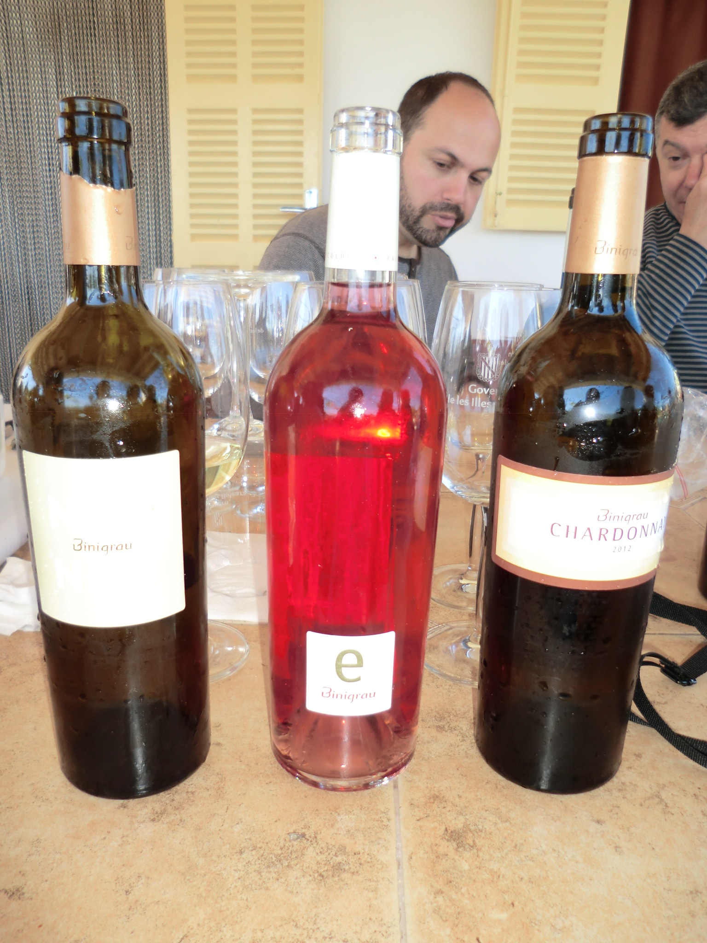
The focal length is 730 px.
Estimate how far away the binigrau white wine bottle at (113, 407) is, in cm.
34.0
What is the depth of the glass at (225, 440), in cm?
44.3
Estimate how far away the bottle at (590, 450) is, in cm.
34.8
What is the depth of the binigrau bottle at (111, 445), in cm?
34.0
